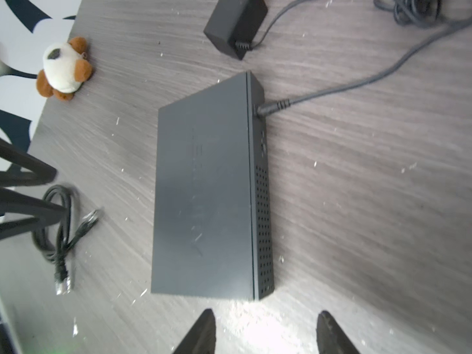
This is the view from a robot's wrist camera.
The vertical direction in the image that takes the gripper away from the small plush dog is down.
The small plush dog sits, compared with the switch, to the left in the photo.
Sliding the switch over to the small plush dog would move it in the image in this vertical direction: up.
toward the small plush dog, the camera-relative depth direction for the switch: farther
